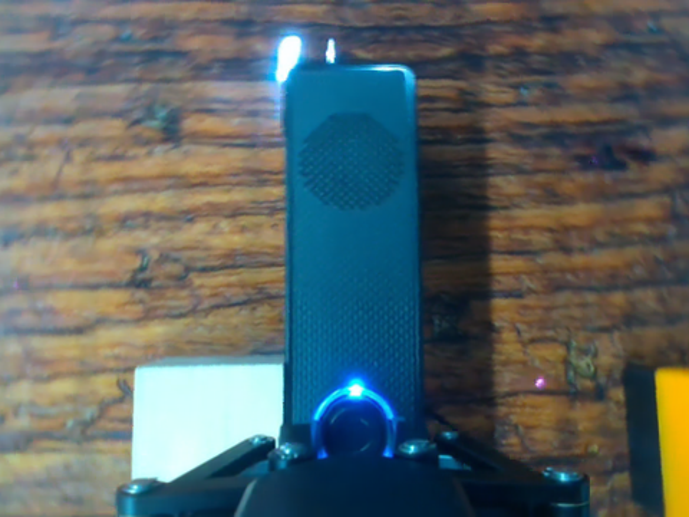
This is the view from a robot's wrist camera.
From the look of it, the knob at [356, 428] is 267 millimeters from the camera.
Seen from the camera, the point at [310, 318] lies at a depth of 278 millimeters.
As the crow flies, the knob at [356, 428] to the point at [310, 318] is 50 millimeters.
The scene depth at the point at [128, 165] is 329 millimeters.
Along the camera's viewing axis, the point at [310, 36] is 342 millimeters out.
The point at [152, 346] sits 323 millimeters from the camera.
From where the picture was taken, the point at [127, 257] is about 325 millimeters away.
